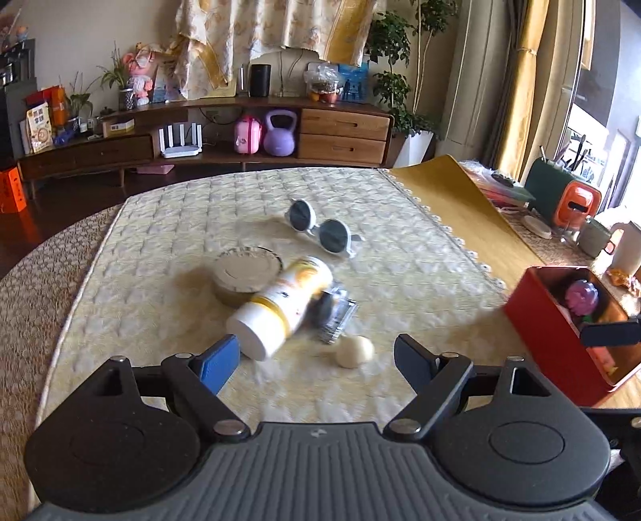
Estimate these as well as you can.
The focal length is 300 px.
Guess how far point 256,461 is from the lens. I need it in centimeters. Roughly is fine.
5 cm
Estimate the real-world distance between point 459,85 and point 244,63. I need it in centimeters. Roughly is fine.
126 cm
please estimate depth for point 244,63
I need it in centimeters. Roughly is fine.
140 cm
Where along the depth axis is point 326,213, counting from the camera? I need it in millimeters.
453 mm
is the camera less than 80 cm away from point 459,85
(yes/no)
no
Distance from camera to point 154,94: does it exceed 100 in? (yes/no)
no
